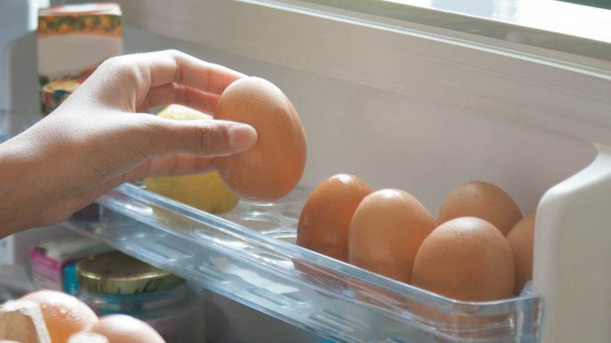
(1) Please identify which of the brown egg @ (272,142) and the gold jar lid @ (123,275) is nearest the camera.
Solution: The brown egg.
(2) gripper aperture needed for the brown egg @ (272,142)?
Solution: 4.3 cm wide.
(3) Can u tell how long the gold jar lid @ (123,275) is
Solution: I'd say 6.5 cm.
